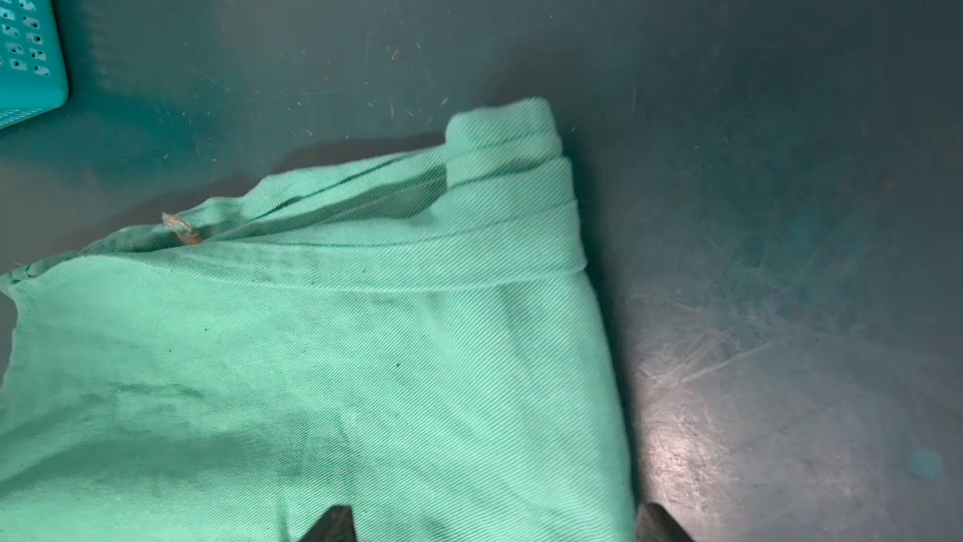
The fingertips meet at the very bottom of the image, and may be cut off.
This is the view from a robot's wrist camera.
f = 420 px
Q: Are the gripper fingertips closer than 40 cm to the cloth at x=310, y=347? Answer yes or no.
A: Yes
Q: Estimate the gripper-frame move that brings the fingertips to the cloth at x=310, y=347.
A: Left 9.4 cm; down 4.0 cm; forward 13.6 cm
